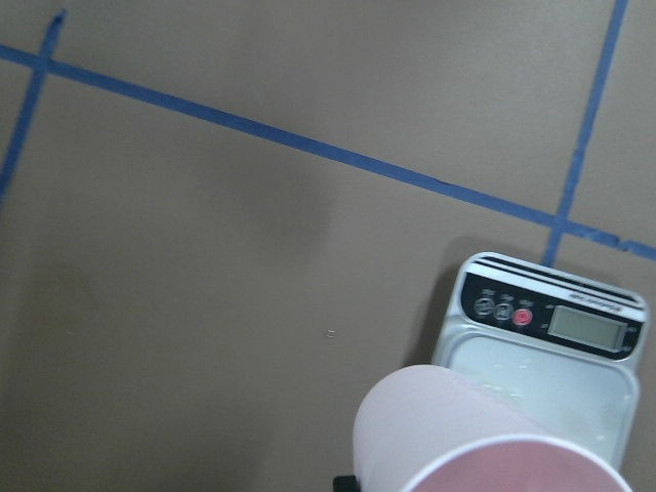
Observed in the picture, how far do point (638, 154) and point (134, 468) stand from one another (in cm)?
41.8

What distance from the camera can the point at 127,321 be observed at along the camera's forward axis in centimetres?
32.6

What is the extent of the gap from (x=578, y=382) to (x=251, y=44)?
0.321 m

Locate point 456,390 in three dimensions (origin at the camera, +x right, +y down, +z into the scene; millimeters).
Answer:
(50, 55, 187)

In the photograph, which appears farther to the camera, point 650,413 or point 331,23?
point 650,413

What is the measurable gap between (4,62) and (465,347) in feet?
1.164

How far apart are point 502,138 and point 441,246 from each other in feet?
0.282

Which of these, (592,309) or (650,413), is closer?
(592,309)

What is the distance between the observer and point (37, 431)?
1.075 feet

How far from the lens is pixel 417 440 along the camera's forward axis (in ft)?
0.502

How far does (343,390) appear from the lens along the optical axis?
0.335 metres

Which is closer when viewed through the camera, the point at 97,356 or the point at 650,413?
the point at 97,356

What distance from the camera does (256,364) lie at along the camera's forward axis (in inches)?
13.07

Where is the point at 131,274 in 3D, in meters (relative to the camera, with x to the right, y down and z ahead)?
(-0.134, 0.017, 0.324)

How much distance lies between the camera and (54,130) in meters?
0.314

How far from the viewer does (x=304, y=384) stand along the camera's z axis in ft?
1.097

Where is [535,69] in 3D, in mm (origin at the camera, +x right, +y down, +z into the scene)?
(143, -124, 329)

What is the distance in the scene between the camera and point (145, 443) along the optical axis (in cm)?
33.2

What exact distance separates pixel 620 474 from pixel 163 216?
381 millimetres

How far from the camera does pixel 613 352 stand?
1.077 feet

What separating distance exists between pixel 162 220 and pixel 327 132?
0.127m
